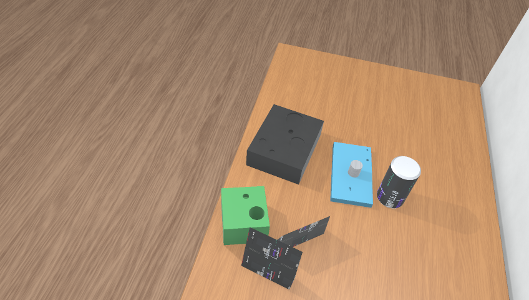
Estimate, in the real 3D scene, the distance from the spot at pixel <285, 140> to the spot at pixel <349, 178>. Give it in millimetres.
182
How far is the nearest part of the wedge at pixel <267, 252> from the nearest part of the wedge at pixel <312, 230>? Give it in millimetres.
36
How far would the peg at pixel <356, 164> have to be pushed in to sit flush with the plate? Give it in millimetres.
32
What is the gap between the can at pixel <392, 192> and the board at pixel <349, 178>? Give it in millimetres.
13
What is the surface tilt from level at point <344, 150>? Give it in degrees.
0
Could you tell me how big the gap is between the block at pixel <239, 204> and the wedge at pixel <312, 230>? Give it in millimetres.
13
